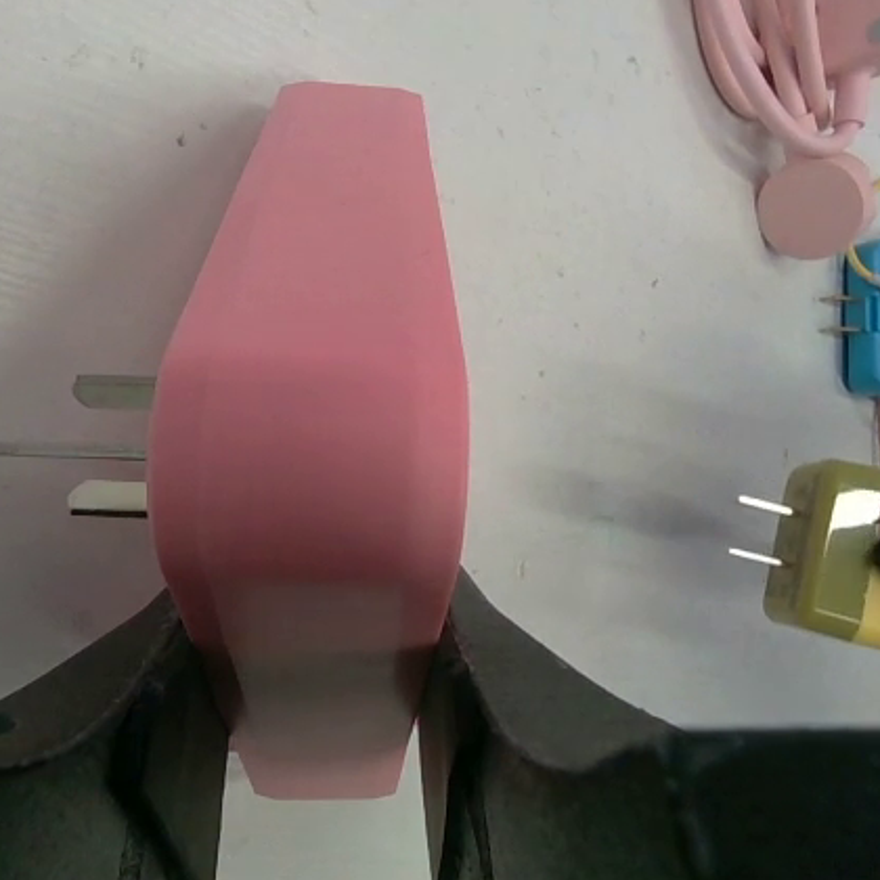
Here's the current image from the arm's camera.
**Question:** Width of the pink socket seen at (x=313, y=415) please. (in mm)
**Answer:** ~30 mm.

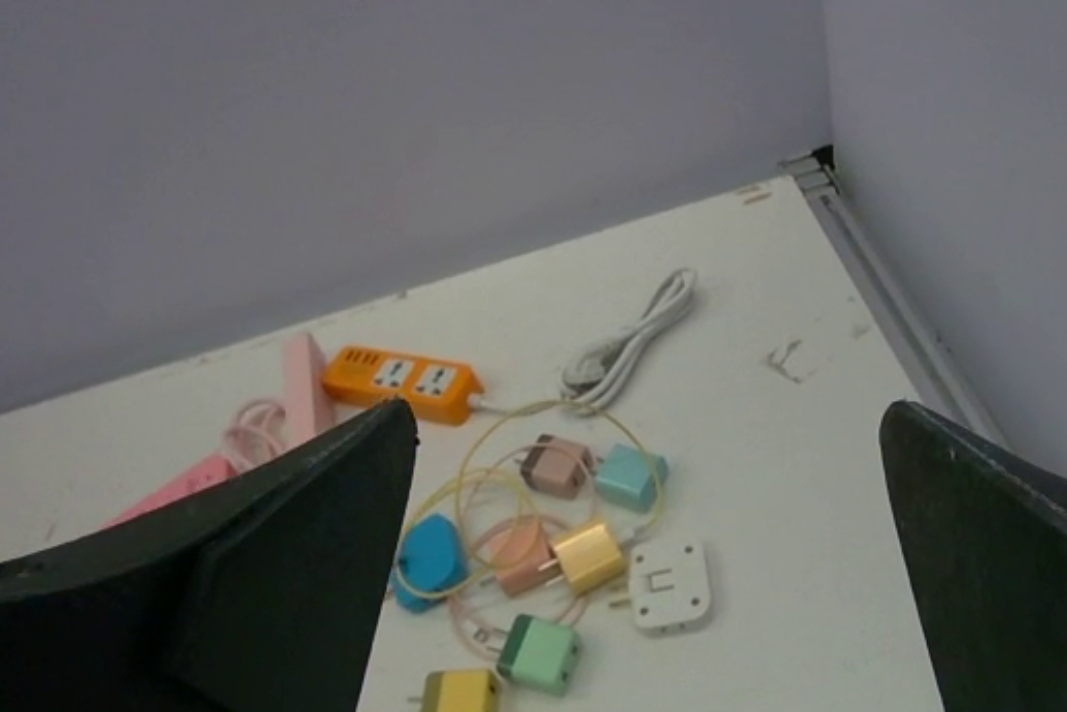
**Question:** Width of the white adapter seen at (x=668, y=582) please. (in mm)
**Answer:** ~56 mm.

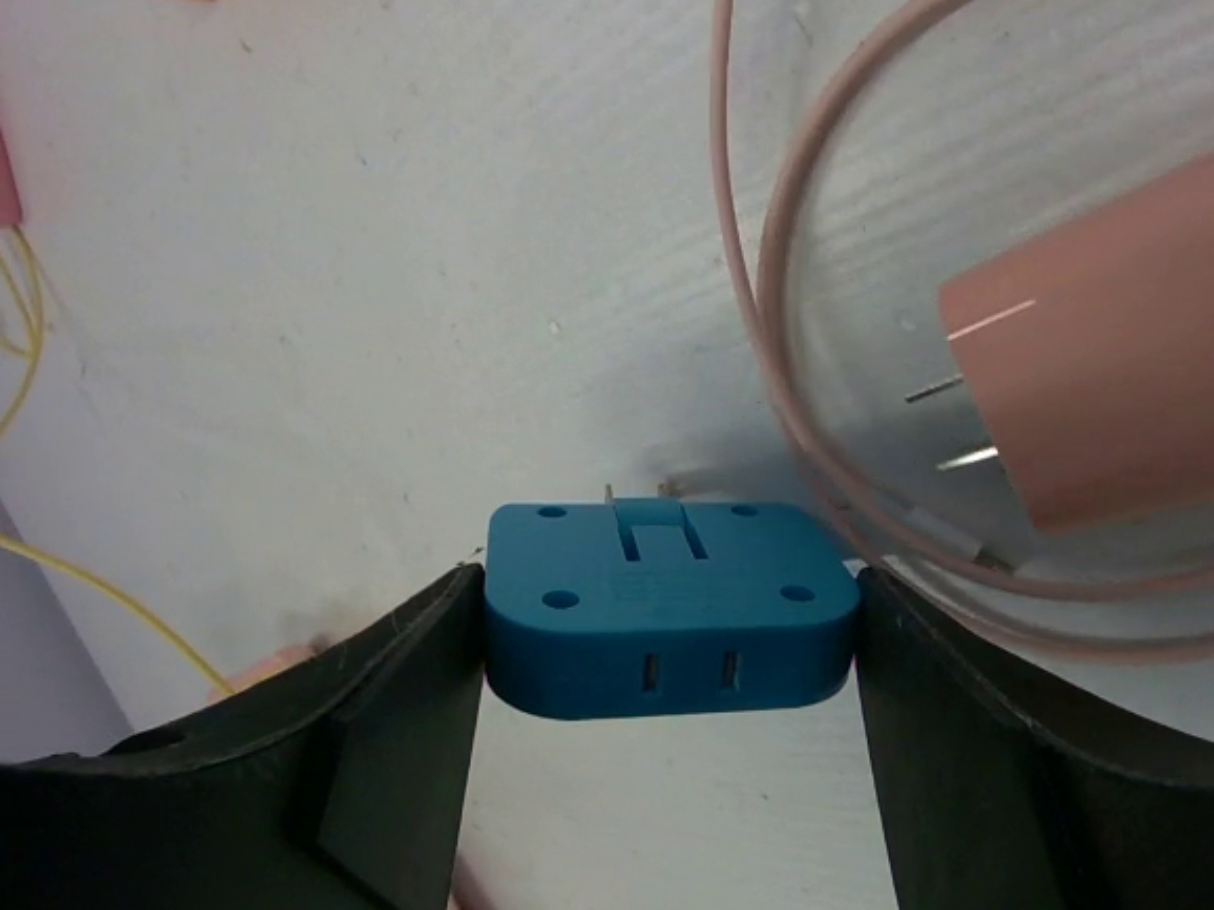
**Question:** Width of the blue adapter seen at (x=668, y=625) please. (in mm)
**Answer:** ~58 mm.

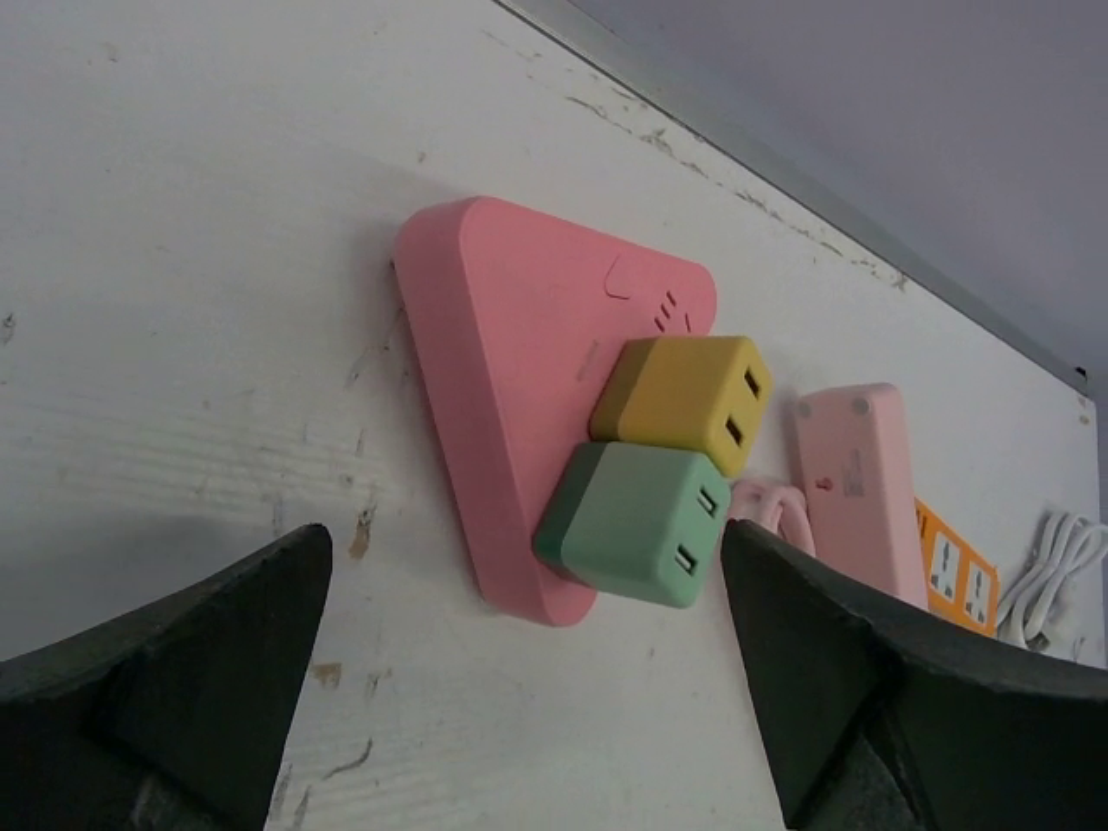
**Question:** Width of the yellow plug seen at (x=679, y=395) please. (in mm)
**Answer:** ~49 mm.

